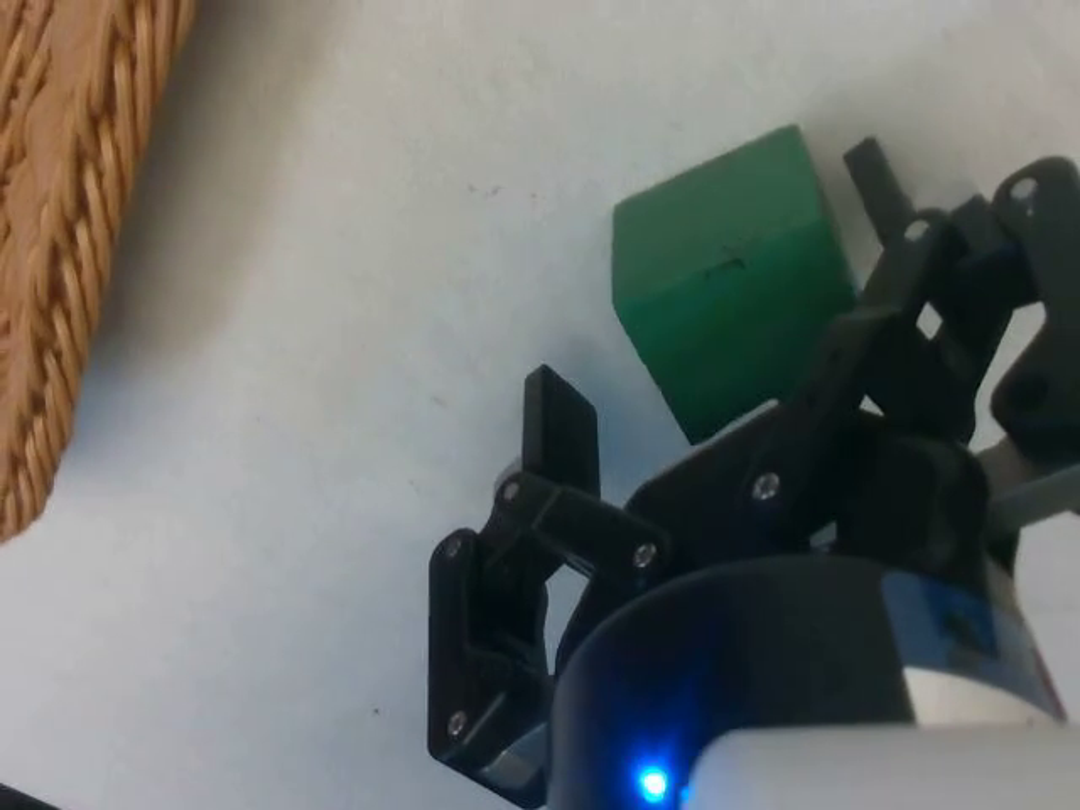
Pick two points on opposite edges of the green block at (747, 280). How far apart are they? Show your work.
Real size ≈ 5.0 cm
Endpoints: (628, 335), (838, 240)
Size in the image = √((838 − 628)² + (335 − 240)²) = 230 px
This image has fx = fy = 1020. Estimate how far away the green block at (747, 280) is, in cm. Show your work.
Depth = focal length × real size ÷ size in the image = 1020 × 5.0 ÷ 230 = 22.2 cm
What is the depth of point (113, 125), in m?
0.20
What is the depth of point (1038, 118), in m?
0.25
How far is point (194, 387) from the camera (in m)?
0.32
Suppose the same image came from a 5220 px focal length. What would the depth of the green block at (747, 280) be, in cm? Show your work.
Depth = focal length × real size ÷ size in the image = 5220 × 5.0 ÷ 230 = 113.5 cm
